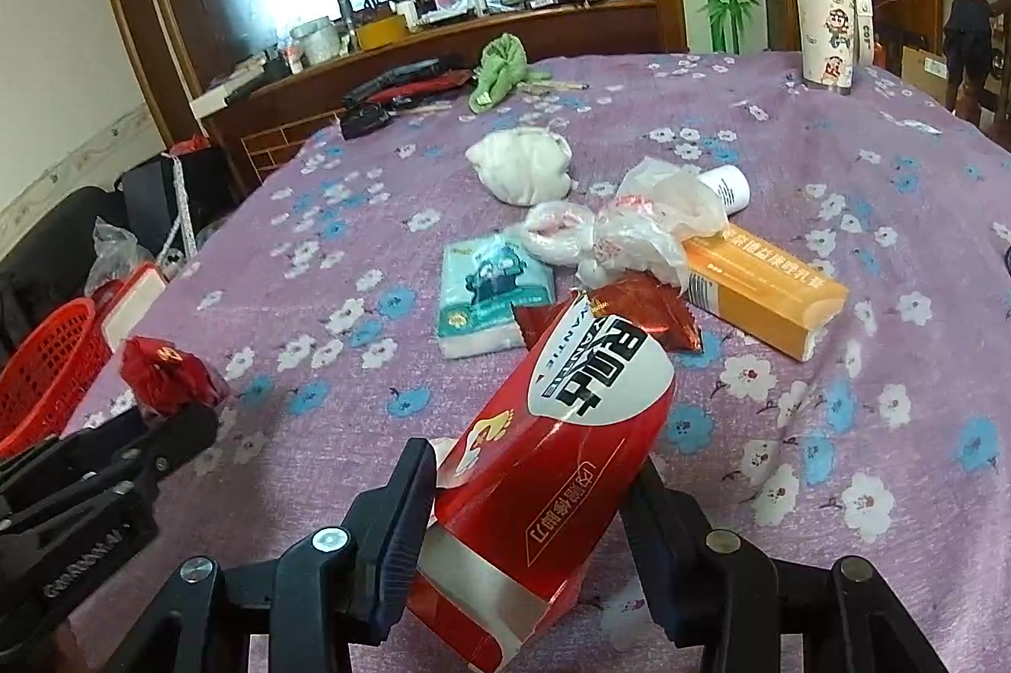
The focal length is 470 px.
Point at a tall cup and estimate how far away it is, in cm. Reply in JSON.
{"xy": [828, 25], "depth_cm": 37.6}
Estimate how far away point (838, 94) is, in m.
0.408
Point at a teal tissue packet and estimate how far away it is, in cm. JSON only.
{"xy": [493, 291], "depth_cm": 22.2}
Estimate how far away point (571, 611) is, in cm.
12.7
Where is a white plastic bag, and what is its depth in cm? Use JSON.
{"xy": [630, 231], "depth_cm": 18.3}
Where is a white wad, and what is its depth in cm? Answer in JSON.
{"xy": [523, 166], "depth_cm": 29.8}
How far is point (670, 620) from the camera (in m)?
0.066
